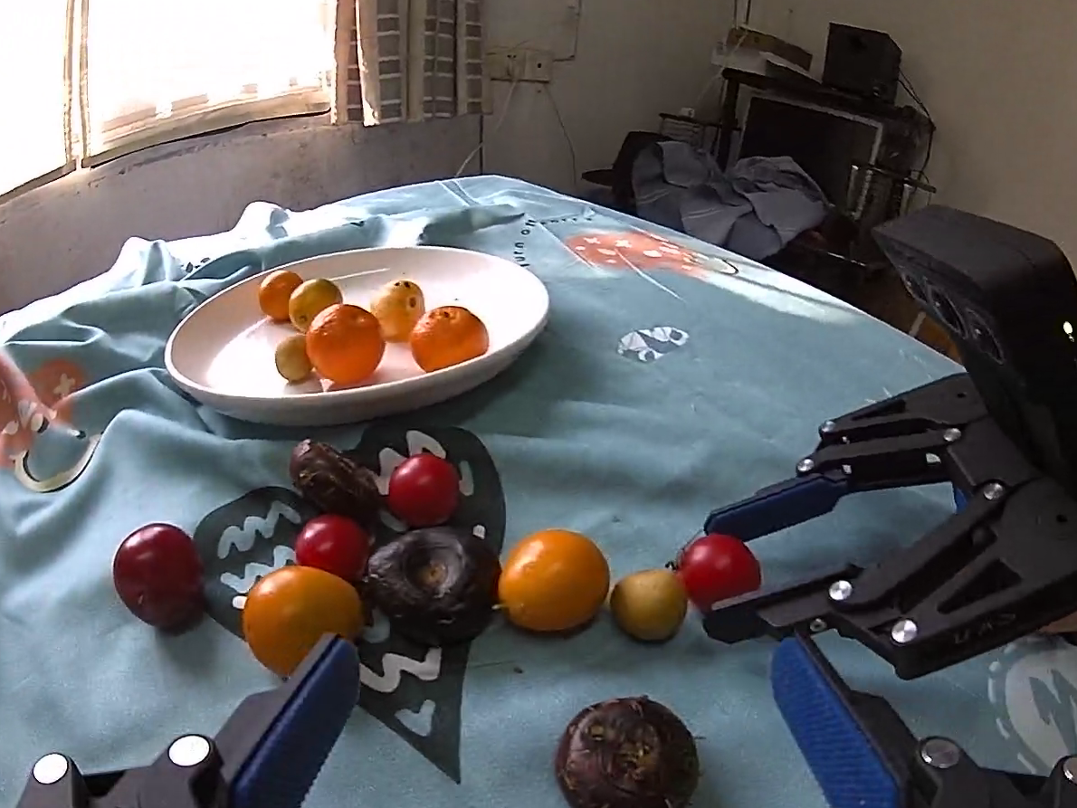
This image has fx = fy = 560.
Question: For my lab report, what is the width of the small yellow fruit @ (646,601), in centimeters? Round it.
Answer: 3 centimeters

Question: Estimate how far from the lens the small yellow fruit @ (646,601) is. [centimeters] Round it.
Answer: 19 centimeters

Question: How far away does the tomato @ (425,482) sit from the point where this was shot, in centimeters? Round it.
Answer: 22 centimeters

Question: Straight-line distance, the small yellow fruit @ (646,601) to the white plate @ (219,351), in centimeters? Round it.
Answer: 32 centimeters

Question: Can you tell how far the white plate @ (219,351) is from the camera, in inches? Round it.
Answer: 12 inches

